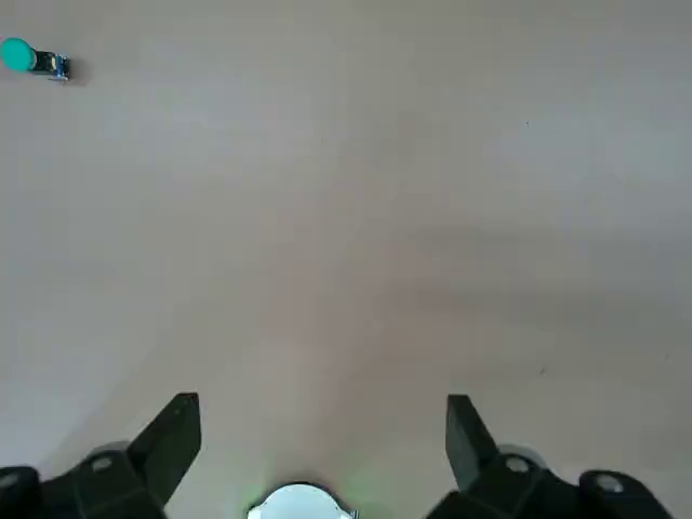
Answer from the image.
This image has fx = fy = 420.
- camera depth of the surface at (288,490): 727 mm.
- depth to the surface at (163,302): 668 mm.
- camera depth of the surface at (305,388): 697 mm.
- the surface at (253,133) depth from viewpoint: 611 mm.
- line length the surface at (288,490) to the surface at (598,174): 719 mm.
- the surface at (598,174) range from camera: 617 mm.
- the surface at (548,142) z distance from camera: 609 mm.
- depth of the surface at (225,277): 658 mm.
